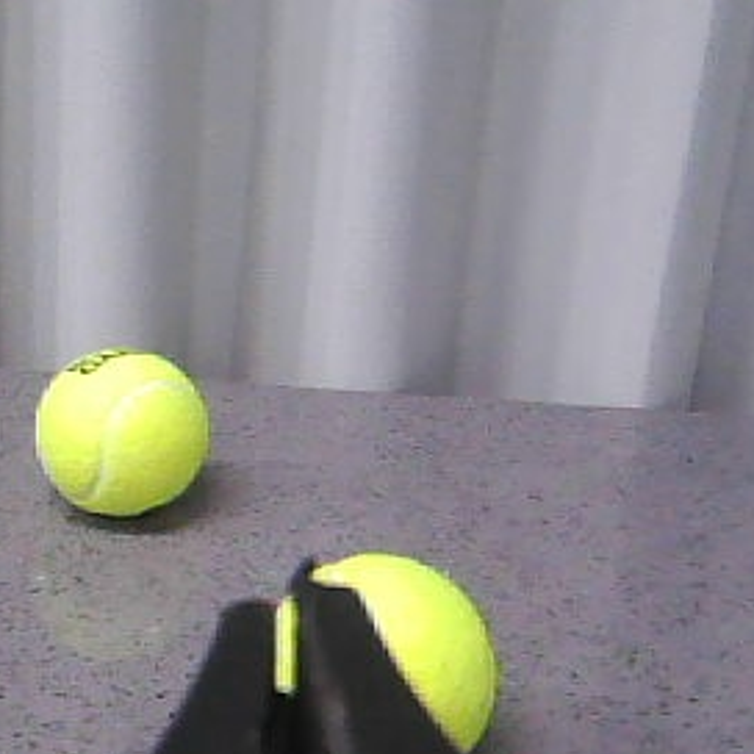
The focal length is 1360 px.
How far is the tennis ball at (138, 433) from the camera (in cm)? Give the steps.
Actual size ≈ 6.7 cm
Edges: (37, 433), (209, 433)
Apparent size = 209 - 37 = 172 px
Depth = focal length · actual size / apparent size = 1360 · 6.7 / 172 = 53.0 cm
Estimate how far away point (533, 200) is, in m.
0.687
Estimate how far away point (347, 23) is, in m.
0.647
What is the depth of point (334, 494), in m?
0.579
